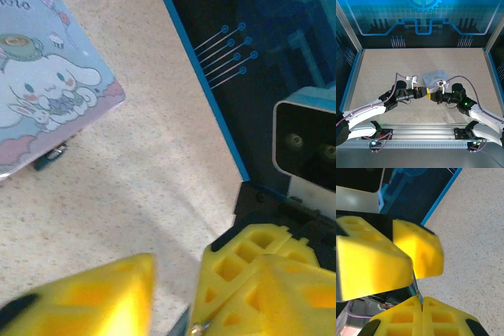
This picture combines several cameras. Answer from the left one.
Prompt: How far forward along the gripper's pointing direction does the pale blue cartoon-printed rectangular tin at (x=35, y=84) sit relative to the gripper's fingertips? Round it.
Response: 15 cm

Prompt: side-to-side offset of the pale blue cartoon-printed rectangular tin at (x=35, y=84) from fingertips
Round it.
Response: 14 cm to the left

